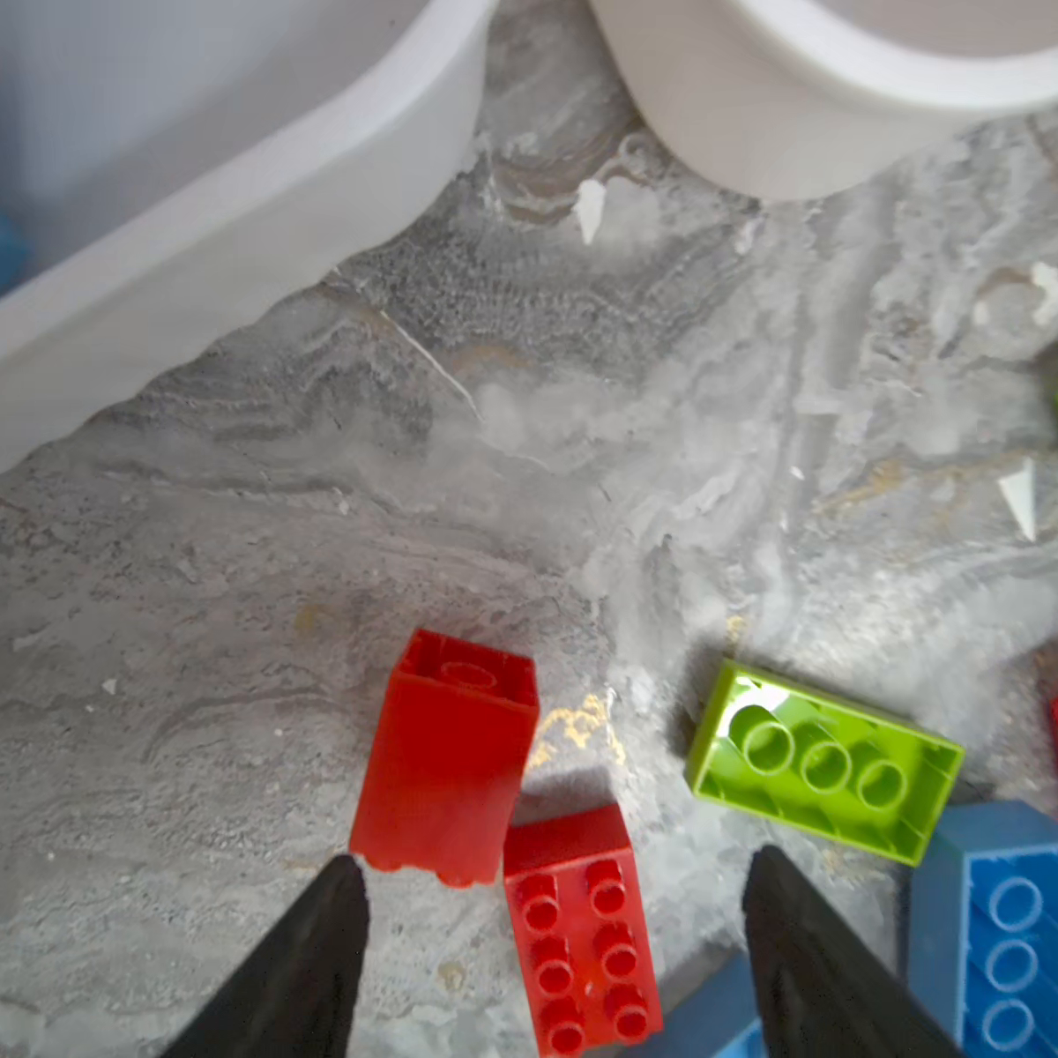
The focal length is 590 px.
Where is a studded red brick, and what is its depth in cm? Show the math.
Location: (580, 935)
Opposite edges: (517, 947), (644, 920)
Size in pixels = √((644 − 517)² + (947 − 920)²) = 130 px
True size ≈ 3.1 cm
Distance = focal length × true size ÷ size in pixels = 590 × 3.1 ÷ 130 = 14.1 cm
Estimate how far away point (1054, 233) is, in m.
0.15
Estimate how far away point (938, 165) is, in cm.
14.1
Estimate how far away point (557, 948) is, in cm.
14.2
